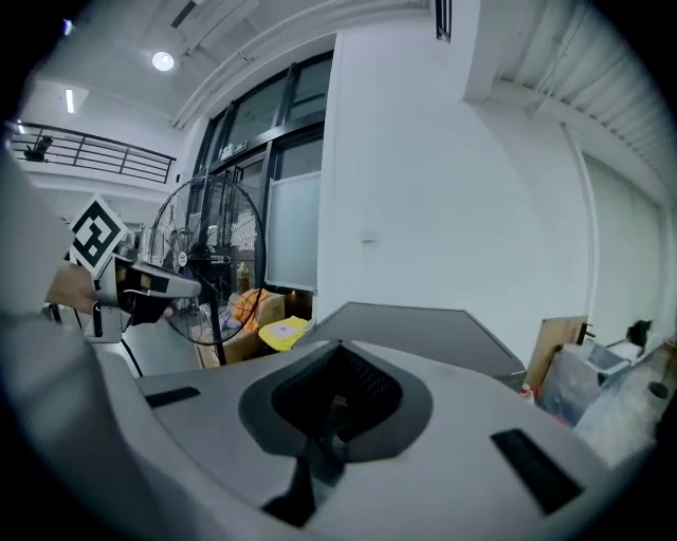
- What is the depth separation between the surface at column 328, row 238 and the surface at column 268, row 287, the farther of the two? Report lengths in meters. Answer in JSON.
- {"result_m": 0.721}
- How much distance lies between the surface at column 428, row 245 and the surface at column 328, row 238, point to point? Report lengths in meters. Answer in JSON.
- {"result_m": 0.672}
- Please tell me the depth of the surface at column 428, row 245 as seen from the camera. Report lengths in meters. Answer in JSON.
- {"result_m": 0.907}
